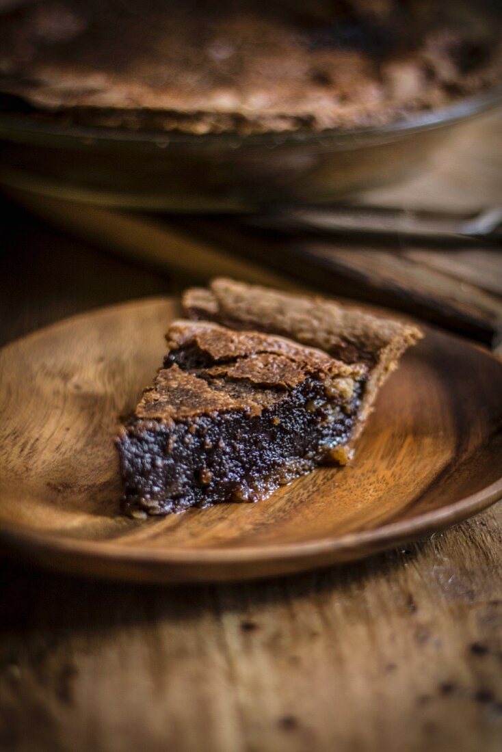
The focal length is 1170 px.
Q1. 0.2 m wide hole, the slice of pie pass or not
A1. yep

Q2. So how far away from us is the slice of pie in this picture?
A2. approx. 0.387 m

